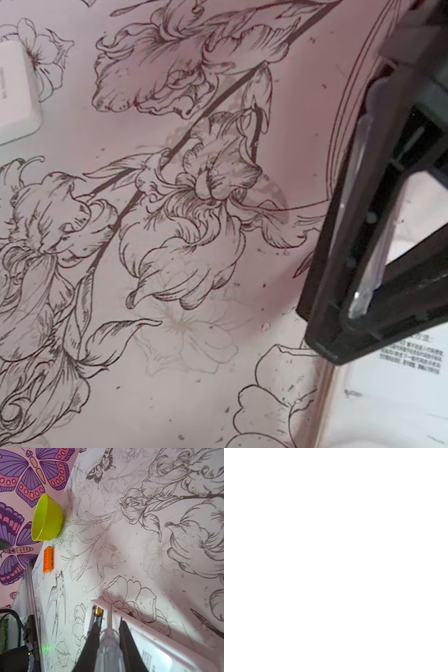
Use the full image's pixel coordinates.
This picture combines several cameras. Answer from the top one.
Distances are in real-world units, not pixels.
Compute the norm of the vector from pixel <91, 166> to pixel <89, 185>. 0.011 meters
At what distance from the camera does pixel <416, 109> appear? 0.119 meters
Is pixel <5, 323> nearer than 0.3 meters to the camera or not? yep
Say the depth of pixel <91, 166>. 0.281 meters
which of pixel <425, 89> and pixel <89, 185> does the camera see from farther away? pixel <89, 185>
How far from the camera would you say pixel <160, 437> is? 0.214 meters
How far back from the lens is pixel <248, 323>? 0.230 meters
